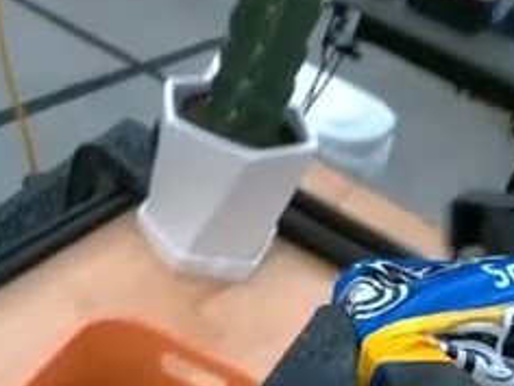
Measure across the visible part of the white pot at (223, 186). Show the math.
Physical span ≈ 11.6 cm
Opposite edges: (155, 161), (285, 207)
Span in pixels = √((285 − 155)² + (207 − 161)²) = 138 px
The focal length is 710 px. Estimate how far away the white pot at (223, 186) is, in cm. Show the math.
Depth = focal length × physical span / span in pixels = 710 × 11.6 / 138 = 59.7 cm
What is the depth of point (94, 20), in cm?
321.6
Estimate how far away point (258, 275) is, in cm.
65.9
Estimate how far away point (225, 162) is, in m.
0.558
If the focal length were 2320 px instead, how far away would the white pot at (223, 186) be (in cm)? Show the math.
Depth = focal length × physical span / span in pixels = 2320 × 11.6 / 138 = 195.0 cm
